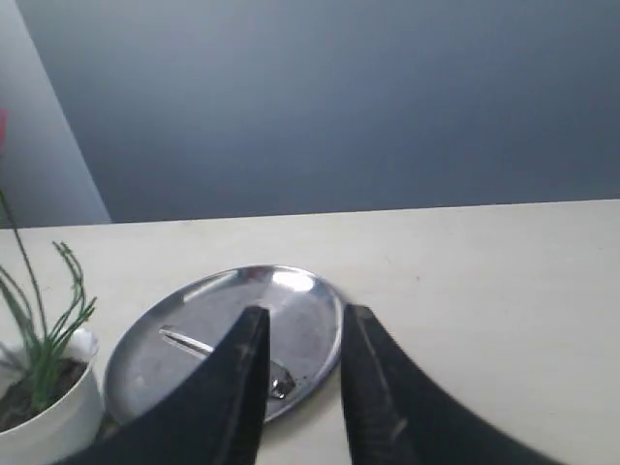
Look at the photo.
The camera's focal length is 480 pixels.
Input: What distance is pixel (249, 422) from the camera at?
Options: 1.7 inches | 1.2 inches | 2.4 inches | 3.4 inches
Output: 3.4 inches
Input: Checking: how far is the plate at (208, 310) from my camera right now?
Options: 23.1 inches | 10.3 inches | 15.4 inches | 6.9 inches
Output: 23.1 inches
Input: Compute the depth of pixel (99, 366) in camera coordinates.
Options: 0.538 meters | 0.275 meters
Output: 0.538 meters
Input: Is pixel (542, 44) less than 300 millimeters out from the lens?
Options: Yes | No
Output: No
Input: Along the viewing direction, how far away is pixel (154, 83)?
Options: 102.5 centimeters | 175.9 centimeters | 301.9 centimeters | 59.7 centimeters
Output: 102.5 centimeters
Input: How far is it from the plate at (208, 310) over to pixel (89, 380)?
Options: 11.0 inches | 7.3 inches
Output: 7.3 inches
